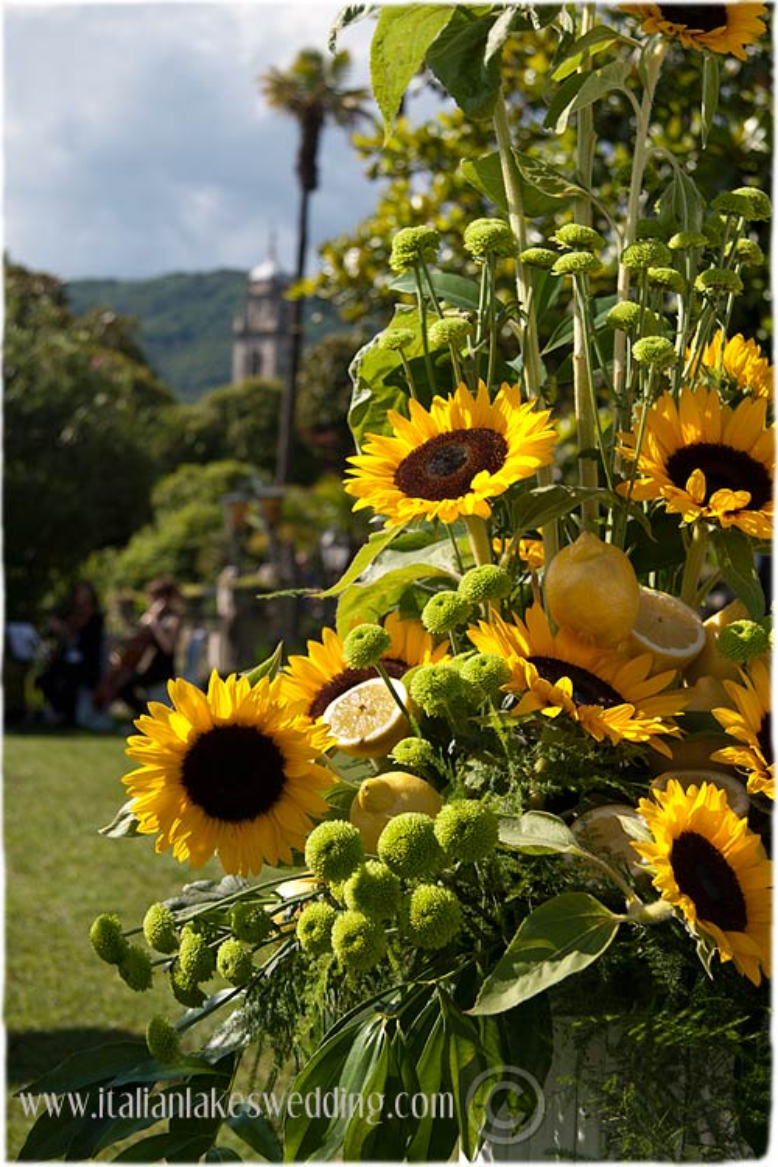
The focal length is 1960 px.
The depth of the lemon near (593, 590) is 1.39 metres.
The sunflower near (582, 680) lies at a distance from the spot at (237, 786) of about 0.26 metres.
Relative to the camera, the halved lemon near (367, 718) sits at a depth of 1.40 metres.
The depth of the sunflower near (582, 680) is 1.39 metres.
